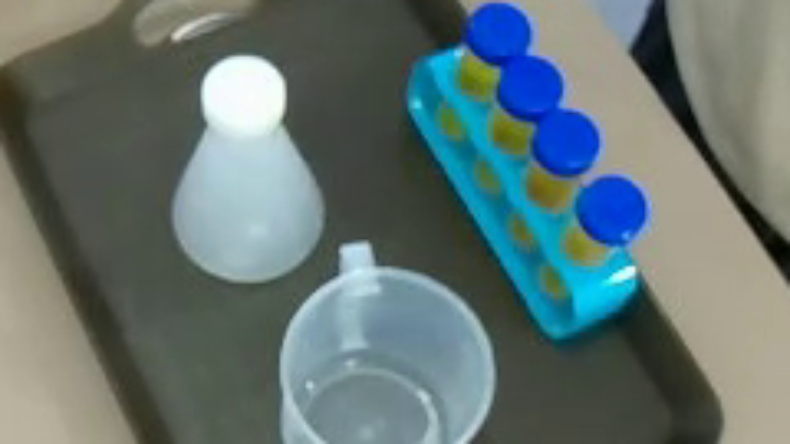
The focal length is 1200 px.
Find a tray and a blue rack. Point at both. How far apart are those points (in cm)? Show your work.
Tray: pixel (610, 412), depth ≈ 64.2 cm
Blue rack: pixel (478, 166), depth ≈ 66.0 cm
Offset in the image plane ≈ 15.4 cm
Depth offset = 66.0 − 64.2 = 1.8 cm
Straight-line distance = √(offset in the image plane² + depth offset²) = √(15.4² + 1.8²) = 15.5 cm
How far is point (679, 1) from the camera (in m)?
0.780
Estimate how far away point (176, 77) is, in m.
0.712
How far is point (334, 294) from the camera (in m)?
0.540
